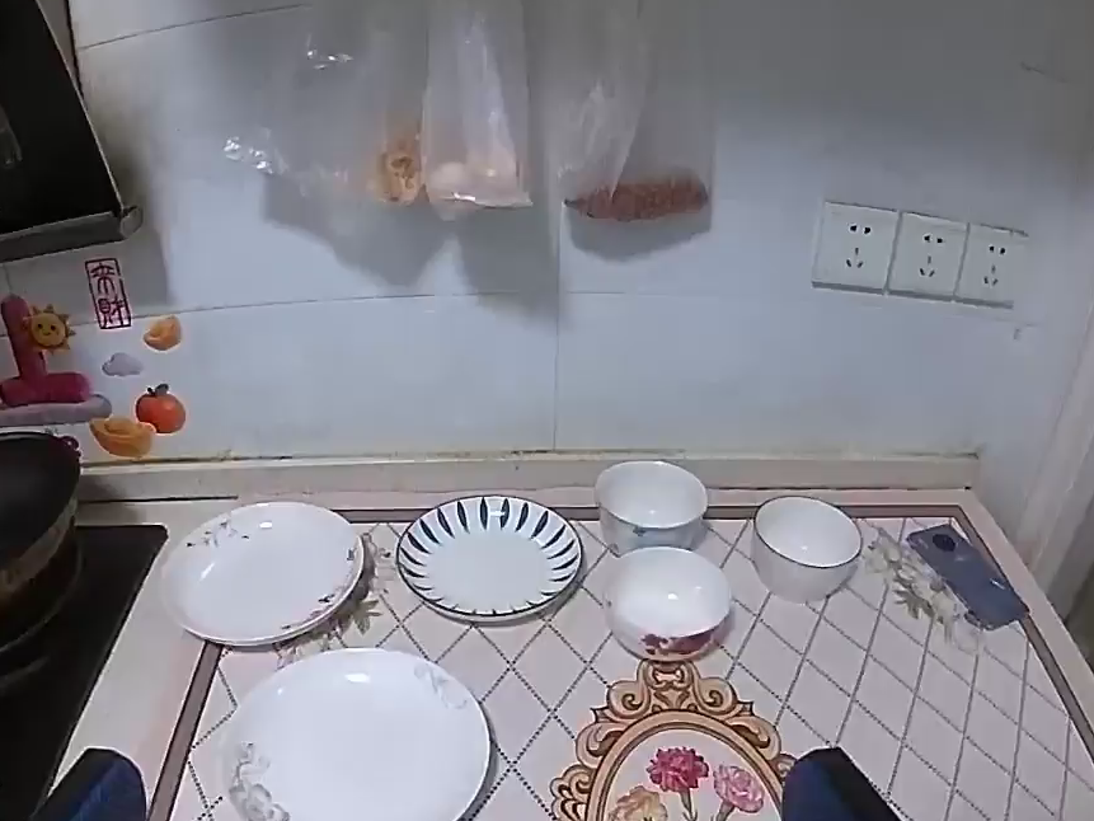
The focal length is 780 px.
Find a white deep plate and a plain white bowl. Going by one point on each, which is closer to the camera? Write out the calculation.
White deep plate: at (352, 755), depth ≈ 59.0 cm
Plain white bowl: at (648, 503), depth ≈ 78.1 cm
Compare the depths: 59.0 < 78.1
Closer to the camera: white deep plate
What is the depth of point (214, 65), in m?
0.593
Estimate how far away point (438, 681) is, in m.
0.631
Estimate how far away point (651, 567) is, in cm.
70.5
